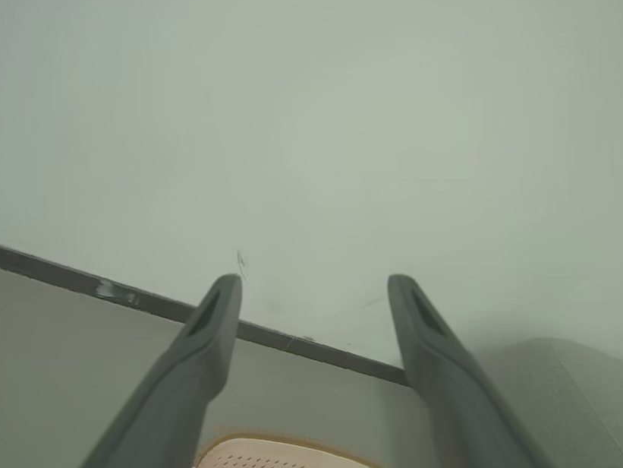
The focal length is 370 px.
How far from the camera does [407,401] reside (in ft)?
2.594

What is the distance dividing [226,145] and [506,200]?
1.401 ft

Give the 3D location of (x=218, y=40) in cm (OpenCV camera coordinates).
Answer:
(-10.7, -22.2, 42.3)

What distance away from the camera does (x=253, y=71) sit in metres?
0.443

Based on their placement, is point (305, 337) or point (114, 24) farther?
point (305, 337)

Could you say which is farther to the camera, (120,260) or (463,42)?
(120,260)

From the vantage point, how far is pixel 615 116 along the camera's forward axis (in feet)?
1.578

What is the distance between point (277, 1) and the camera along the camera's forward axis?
0.402 metres

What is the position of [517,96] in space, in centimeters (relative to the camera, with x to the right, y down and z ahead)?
(27.0, -18.0, 47.2)

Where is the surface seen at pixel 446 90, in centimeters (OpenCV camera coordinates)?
(17.2, -18.3, 46.4)

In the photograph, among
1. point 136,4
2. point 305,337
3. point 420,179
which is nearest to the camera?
point 136,4

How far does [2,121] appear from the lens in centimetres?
46.3

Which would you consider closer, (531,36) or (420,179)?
(531,36)

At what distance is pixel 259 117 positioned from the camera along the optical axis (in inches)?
18.75

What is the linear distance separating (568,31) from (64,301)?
79.9cm

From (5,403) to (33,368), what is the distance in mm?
54

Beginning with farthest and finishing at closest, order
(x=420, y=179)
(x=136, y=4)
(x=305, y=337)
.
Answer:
(x=305, y=337), (x=420, y=179), (x=136, y=4)

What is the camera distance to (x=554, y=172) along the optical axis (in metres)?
0.537

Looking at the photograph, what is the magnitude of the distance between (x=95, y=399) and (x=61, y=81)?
41.4 cm

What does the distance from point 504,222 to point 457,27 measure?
1.017 ft

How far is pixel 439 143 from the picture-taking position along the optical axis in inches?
19.88

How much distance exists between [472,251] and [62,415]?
0.644 metres

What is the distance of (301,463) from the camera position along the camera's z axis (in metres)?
0.457
